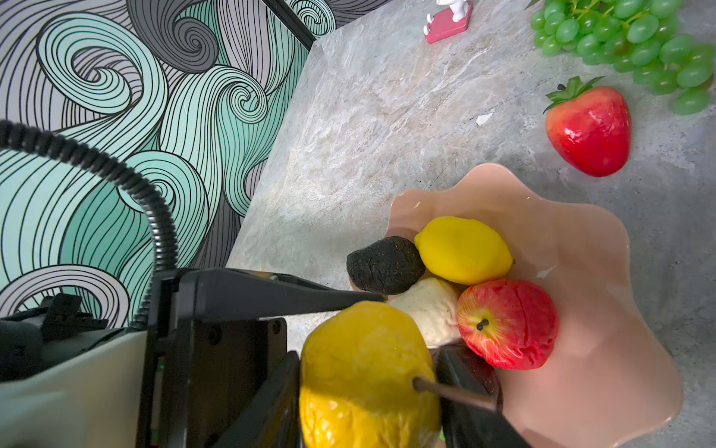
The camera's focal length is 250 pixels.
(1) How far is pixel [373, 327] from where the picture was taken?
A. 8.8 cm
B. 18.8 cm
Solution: A
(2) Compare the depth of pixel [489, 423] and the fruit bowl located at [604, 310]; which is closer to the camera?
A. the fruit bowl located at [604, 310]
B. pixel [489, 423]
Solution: B
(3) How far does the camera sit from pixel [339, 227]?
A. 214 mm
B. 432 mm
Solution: B
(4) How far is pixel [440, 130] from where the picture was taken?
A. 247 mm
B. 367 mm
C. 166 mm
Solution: B
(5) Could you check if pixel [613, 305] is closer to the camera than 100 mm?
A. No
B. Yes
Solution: A
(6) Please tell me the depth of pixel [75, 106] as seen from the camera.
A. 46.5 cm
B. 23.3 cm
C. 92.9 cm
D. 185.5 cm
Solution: A
